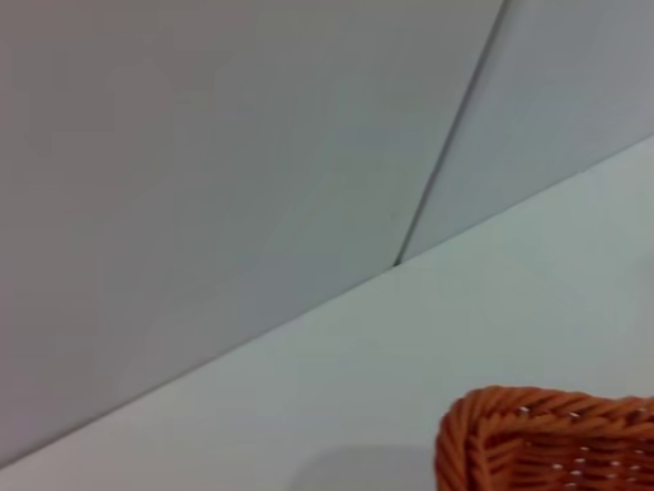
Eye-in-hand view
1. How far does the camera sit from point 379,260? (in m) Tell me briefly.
0.400 meters from the camera.
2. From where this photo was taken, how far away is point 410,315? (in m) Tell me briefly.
Approximately 0.402 meters.
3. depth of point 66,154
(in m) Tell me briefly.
Depth: 0.209 meters.
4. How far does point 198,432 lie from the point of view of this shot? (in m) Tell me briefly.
Close to 0.328 meters.
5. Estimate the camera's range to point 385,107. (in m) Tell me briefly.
About 0.299 meters.
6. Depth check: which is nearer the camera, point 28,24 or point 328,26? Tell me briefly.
That's point 28,24.
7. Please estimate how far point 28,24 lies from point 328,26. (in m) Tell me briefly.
Best guess: 0.098 meters.
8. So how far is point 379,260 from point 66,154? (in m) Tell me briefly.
I'd say 0.217 meters.
